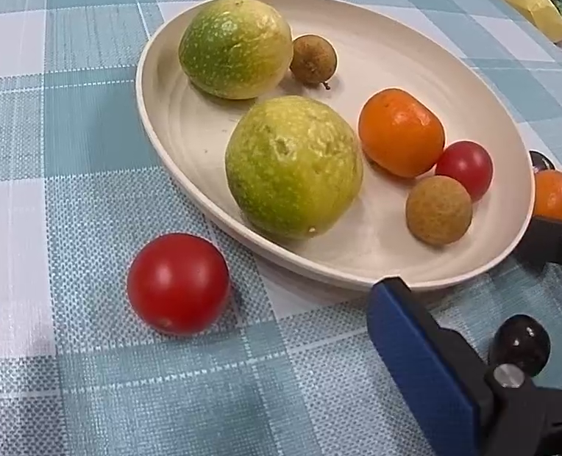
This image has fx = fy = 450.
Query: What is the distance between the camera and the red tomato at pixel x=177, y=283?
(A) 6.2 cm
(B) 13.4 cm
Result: B
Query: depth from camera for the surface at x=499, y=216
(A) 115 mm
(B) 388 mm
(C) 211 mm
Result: C
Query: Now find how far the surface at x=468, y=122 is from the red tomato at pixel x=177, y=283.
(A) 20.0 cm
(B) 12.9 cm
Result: A
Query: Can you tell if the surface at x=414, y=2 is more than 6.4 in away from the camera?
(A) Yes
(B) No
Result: A
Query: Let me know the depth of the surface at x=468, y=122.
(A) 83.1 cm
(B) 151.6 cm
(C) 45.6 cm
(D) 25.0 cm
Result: D
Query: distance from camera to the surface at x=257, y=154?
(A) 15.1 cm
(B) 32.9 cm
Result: A
